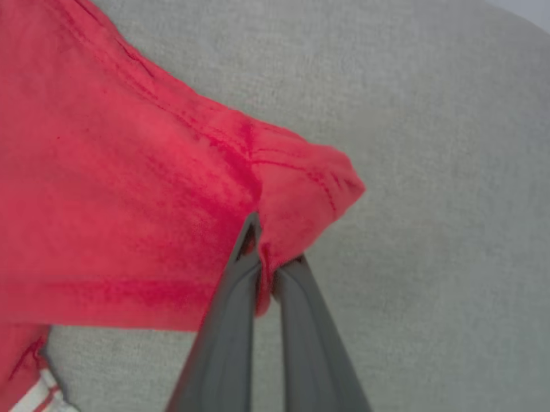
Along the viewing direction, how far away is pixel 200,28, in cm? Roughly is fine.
Depth: 17 centimetres.
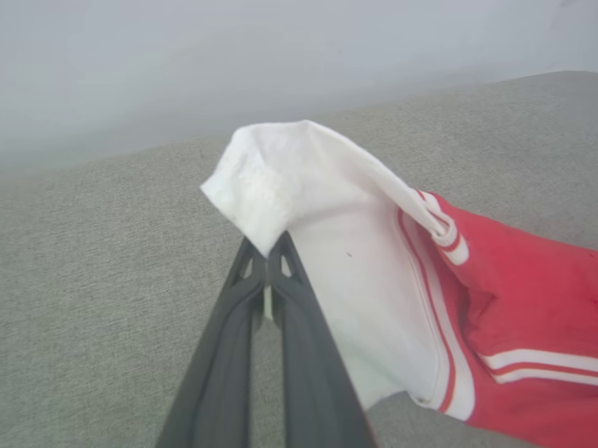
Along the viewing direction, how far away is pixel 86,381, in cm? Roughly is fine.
Depth: 17 centimetres.
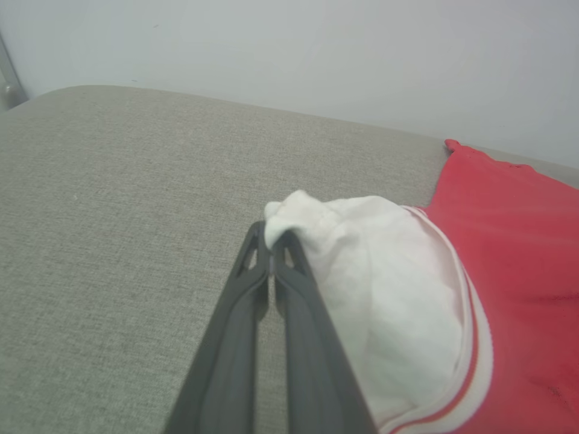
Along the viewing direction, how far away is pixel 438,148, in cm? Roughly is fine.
Depth: 39 centimetres.
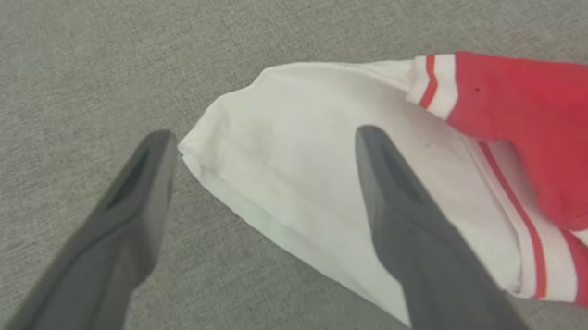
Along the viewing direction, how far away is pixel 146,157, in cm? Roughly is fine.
Depth: 9 centimetres.
